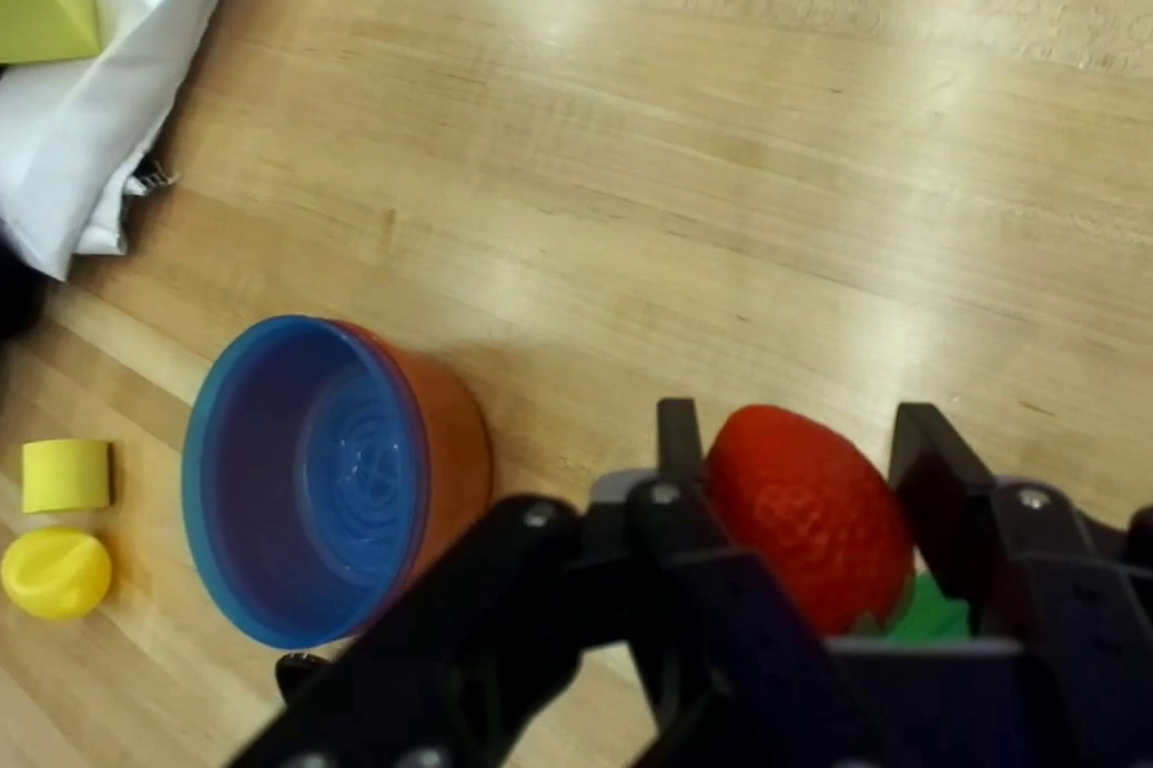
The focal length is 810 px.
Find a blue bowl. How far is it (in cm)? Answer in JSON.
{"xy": [277, 481], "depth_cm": 34.2}
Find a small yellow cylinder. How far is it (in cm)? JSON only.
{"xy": [66, 475], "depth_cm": 42.1}
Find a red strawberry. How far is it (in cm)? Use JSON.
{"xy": [803, 508], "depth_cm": 14.5}
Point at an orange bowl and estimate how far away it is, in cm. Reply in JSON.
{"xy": [462, 463], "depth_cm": 29.9}
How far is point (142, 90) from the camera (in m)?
0.408
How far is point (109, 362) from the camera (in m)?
0.457
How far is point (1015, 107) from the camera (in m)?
0.243
